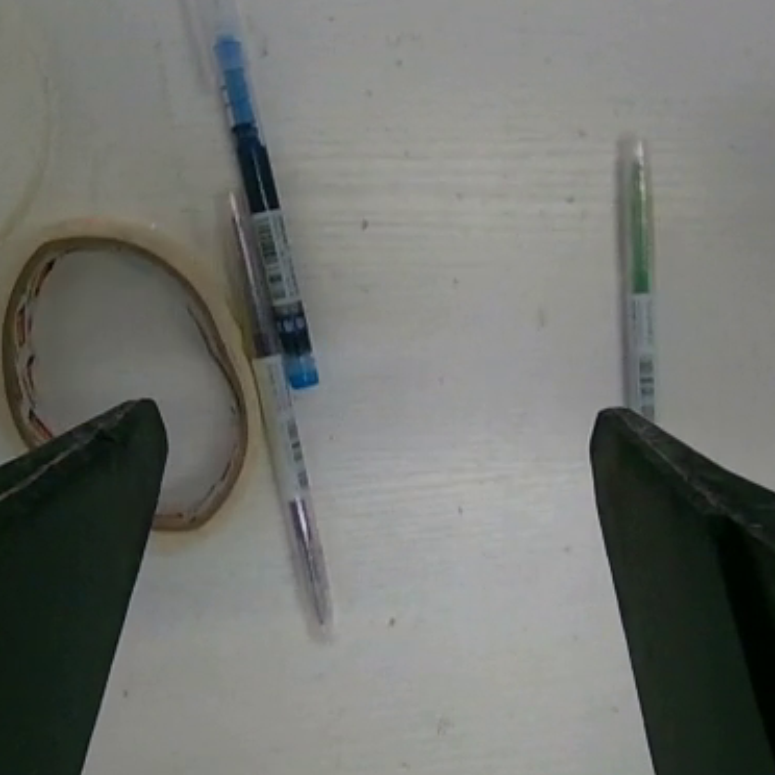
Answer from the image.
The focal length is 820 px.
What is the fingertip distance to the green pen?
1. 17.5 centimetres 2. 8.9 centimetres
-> 1
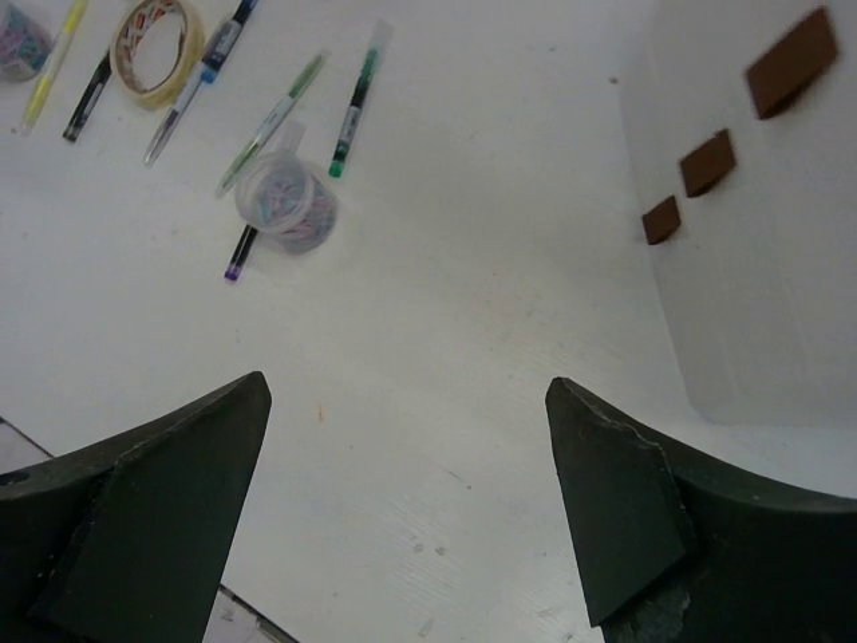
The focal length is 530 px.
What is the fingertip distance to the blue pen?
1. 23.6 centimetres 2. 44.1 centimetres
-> 2
